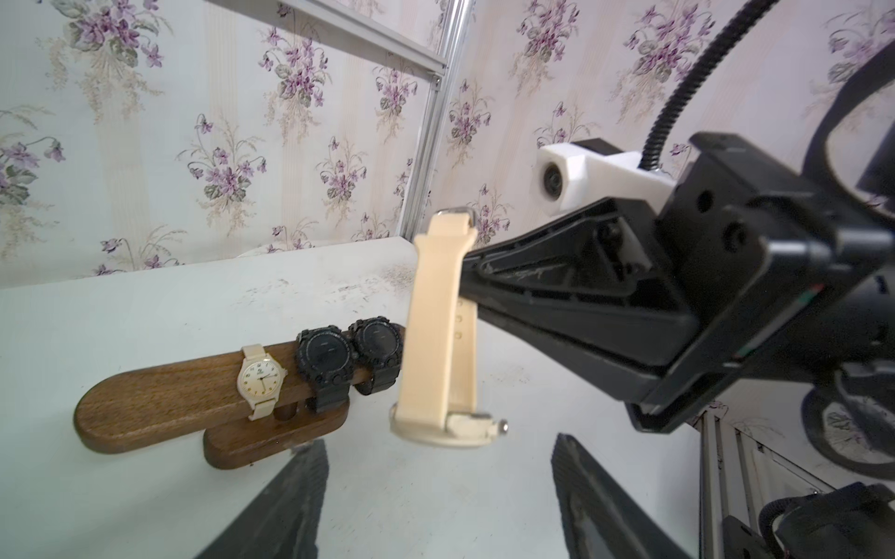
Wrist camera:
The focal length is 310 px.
Question: If the cream-dialled watch at (x=262, y=378) were pushed to the left in the image, would it end up nearer the photo's centre?
Answer: no

Question: Would a depth camera at this viewpoint give the cream-dialled watch at (x=262, y=378) a lesser depth reading than the cream watch at (x=438, y=339)?
Answer: no

Question: With one ping from a sonar on the camera, would it pick up the echo off the cream watch at (x=438, y=339) after the one off the cream-dialled watch at (x=262, y=378)?
Answer: no

Question: If the camera pans right, will the cream-dialled watch at (x=262, y=378) drift toward the middle of the frame?
Answer: no

